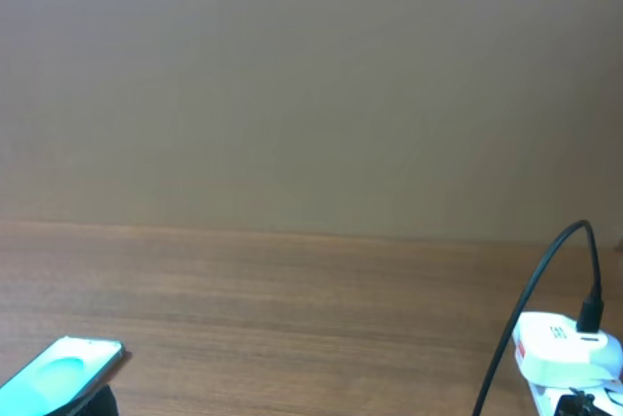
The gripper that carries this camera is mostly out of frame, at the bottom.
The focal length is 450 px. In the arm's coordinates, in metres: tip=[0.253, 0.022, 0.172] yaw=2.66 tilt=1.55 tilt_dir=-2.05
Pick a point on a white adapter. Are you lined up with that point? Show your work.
White adapter: at (569, 361)
Spot straight below the gripper: below the image
Error right in the image ≈ 0.167 m
Error up in the image ≈ 0.188 m
Image right, in the arm's axes = (cos(yaw), sin(yaw)) = (cos(2.66), sin(2.66)) = (-0.886, 0.463)
Image up, in the arm's axes = (-sin(yaw), cos(yaw)) = (-0.463, -0.886)
Move = error right × image right + error up × image up = 0.167 × (-0.886, 0.463) + 0.188 × (-0.463, -0.886) = (-0.235, -0.089) m
Goal = tip + move = (0.253, 0.022) + (-0.235, -0.089) = (0.018, -0.067) m
Length of the move = √((-0.235)² + (-0.089)²) = 0.251 m
Lined up (within 0.02 m)? 0.251 ≥ 0.02, so no
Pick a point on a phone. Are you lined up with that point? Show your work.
Phone: at (71, 363)
Spot straight below the gripper: below the image
Error right in the image ≈ -0.226 m
Error up in the image ≈ 0.230 m
Image right, in the arm's axes = (cos(yaw), sin(yaw)) = (cos(2.66), sin(2.66)) = (-0.886, 0.463)
Image up, in the arm's axes = (-sin(yaw), cos(yaw)) = (-0.463, -0.886)
Move = error right × image right + error up × image up = -0.226 × (-0.886, 0.463) + 0.230 × (-0.463, -0.886) = (0.094, -0.308) m
Goal = tip + move = (0.253, 0.022) + (0.094, -0.308) = (0.347, -0.286) m
Length of the move = √(0.094² + (-0.308)²) = 0.322 m
Lined up (within 0.02 m)? 0.322 ≥ 0.02, so no
